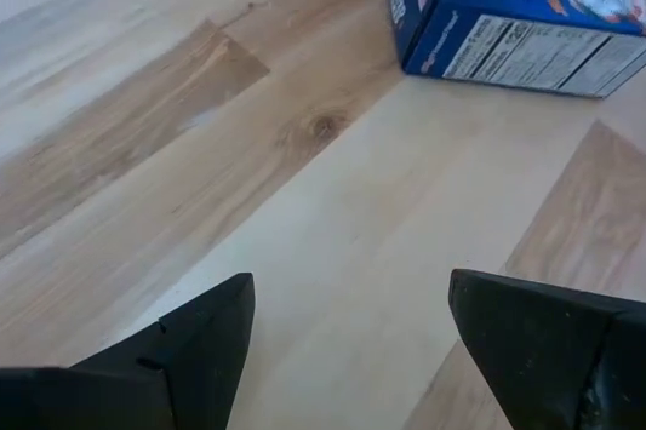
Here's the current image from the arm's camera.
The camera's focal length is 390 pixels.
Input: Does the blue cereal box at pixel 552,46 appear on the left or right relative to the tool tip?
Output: Right
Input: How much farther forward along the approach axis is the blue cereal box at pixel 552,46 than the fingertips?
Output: About 100 mm
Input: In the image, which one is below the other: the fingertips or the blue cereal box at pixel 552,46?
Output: The fingertips
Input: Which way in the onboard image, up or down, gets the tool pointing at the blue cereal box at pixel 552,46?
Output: Up
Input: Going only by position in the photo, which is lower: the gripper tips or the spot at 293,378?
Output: The spot at 293,378
